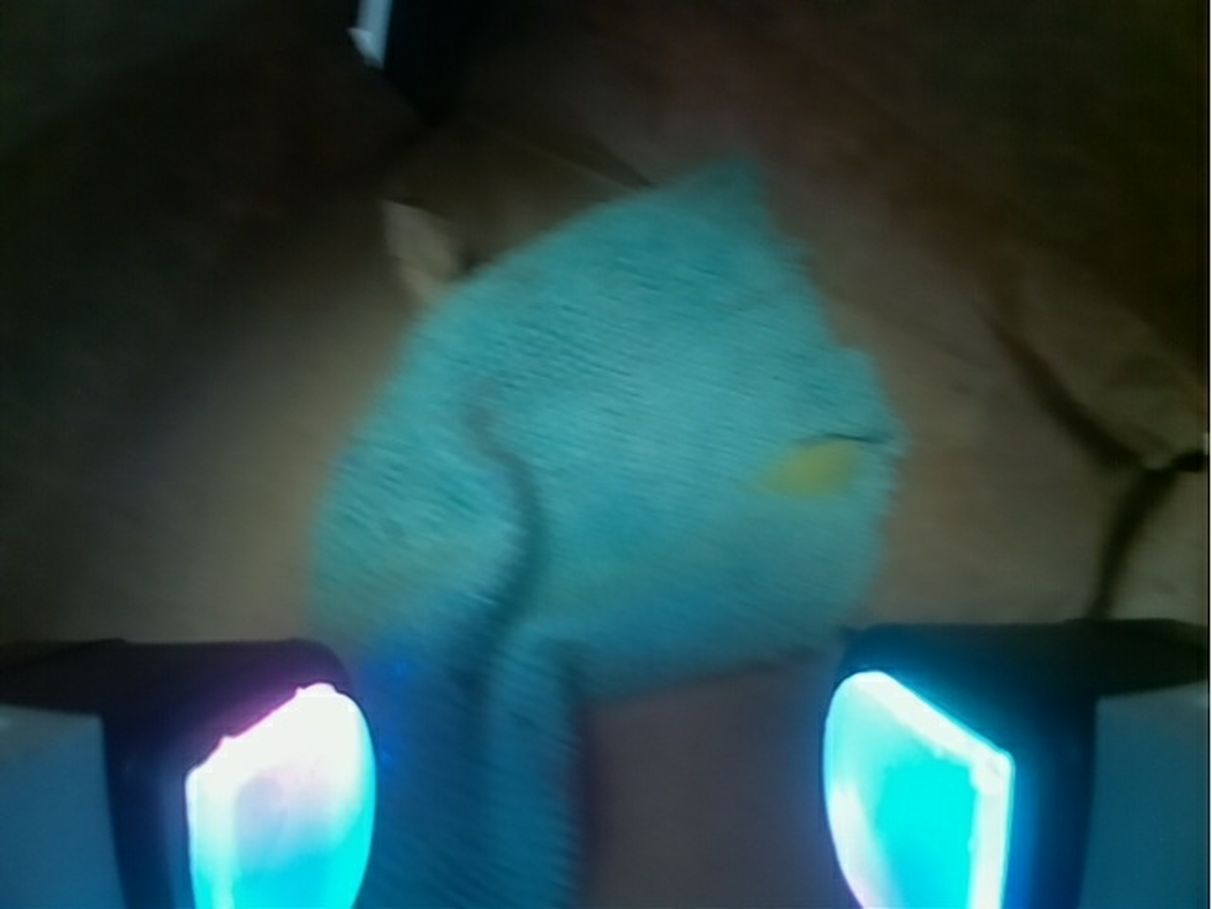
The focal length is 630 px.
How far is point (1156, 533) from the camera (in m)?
0.100
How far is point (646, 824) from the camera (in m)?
0.105
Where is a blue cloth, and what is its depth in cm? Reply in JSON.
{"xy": [553, 531], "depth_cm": 10.0}
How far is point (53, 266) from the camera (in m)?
0.090
